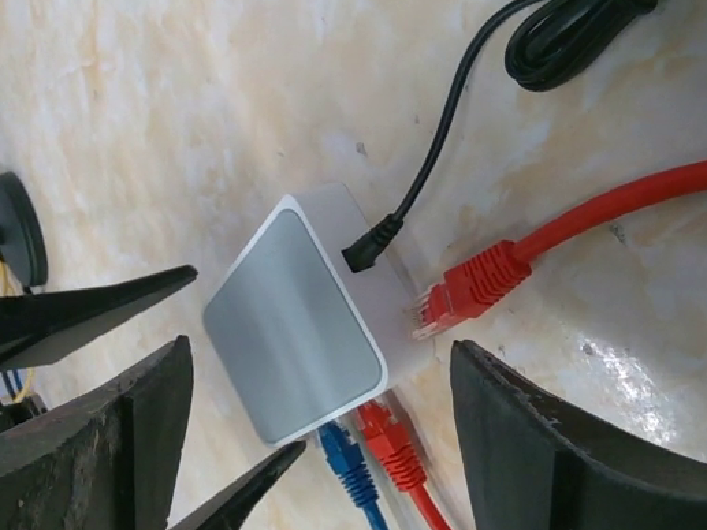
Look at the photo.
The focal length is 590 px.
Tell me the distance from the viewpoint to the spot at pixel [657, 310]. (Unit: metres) 0.135 meters
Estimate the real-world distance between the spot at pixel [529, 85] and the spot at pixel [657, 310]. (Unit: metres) 0.060 meters
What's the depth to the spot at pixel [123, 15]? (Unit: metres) 0.287 meters
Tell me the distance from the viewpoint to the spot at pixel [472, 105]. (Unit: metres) 0.157 meters
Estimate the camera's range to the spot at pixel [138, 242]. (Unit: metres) 0.351 meters
